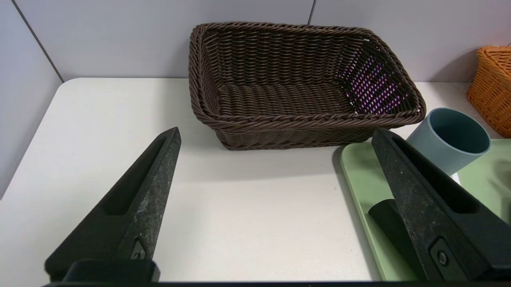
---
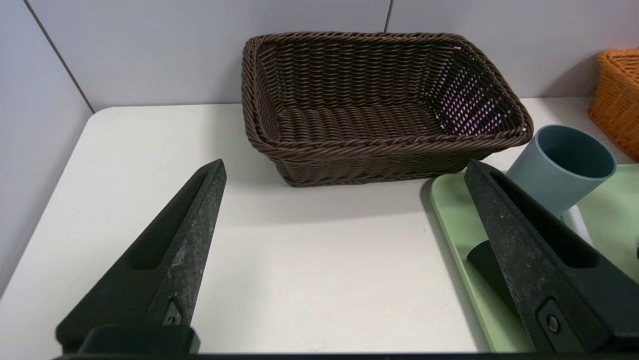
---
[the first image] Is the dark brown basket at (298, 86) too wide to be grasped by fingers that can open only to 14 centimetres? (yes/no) yes
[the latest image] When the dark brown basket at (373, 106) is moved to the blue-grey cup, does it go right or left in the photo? right
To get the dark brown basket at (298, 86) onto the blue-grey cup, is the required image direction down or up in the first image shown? down
